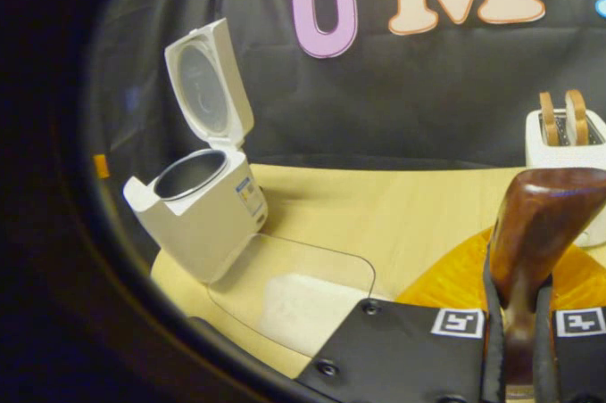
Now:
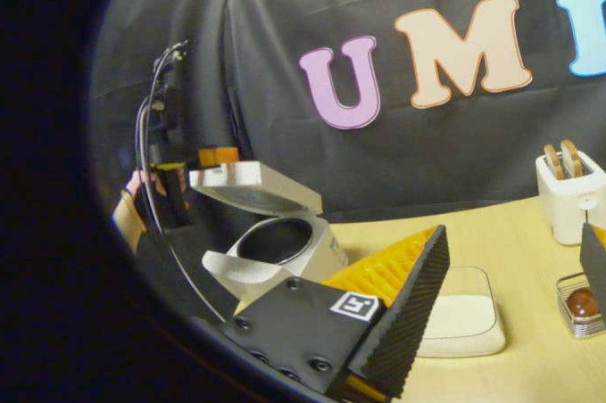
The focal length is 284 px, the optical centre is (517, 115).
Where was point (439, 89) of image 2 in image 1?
[424, 13]
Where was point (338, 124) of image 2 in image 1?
[314, 52]
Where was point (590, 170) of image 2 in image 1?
[600, 139]
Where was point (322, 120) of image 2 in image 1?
[299, 47]
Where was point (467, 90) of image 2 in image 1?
[458, 17]
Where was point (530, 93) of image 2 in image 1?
[541, 31]
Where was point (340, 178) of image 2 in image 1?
[308, 116]
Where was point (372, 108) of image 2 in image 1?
[348, 33]
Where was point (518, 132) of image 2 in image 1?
[520, 80]
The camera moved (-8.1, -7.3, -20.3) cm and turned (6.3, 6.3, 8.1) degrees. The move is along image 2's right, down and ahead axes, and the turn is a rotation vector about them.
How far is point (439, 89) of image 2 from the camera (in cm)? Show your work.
Same point in image 1: (424, 13)
Lens distortion: too large to triangulate
Depth ≈ 79.3 cm
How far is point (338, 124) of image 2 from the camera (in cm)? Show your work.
Same point in image 1: (314, 52)
Lens distortion: too large to triangulate
Depth ≈ 77.1 cm
